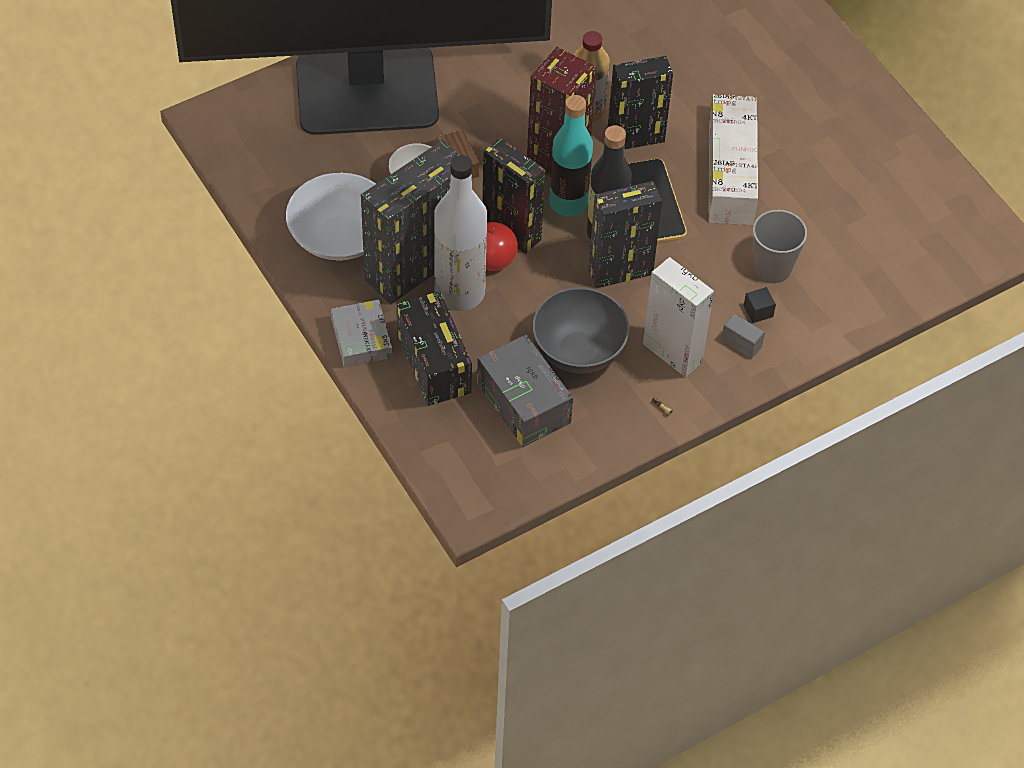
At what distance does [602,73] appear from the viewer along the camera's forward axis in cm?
361.4

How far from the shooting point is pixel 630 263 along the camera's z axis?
349.2 cm

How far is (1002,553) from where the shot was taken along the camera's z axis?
399.3 cm

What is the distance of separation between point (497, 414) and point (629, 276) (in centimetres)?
31.4

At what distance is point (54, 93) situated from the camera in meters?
4.645

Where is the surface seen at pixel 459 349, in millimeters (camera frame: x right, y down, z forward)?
(-75, -50, 3356)

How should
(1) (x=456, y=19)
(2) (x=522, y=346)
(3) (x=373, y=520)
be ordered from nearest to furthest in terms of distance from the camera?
(2) (x=522, y=346) < (1) (x=456, y=19) < (3) (x=373, y=520)

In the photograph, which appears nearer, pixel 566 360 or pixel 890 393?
pixel 566 360

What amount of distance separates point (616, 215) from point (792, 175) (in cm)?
40.3

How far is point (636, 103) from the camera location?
3.583 metres

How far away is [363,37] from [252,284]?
0.895m

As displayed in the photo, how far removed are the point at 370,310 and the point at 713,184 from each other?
22.05 inches

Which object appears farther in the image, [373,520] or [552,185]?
[373,520]

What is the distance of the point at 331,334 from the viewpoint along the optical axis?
3460 mm

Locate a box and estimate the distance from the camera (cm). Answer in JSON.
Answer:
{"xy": [514, 192], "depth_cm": 345.5}

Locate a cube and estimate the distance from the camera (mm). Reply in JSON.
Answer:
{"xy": [759, 305], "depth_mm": 3467}

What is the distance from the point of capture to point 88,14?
15.631 ft

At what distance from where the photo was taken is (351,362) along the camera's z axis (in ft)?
11.225

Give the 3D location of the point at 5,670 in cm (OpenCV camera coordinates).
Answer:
(-85.3, 48.3, 393.6)
